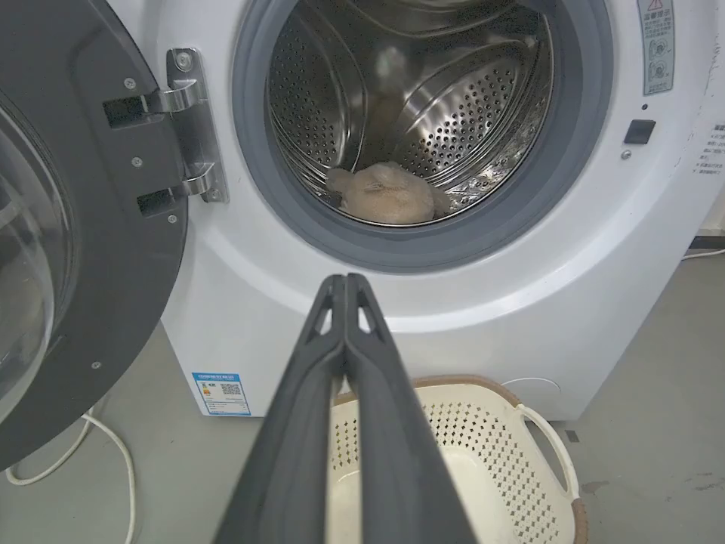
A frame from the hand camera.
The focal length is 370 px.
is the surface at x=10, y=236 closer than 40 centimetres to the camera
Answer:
yes
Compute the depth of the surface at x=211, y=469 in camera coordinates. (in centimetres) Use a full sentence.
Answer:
The distance from the camera to the surface at x=211, y=469 is 56.3 centimetres.
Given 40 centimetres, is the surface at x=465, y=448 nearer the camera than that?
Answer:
no
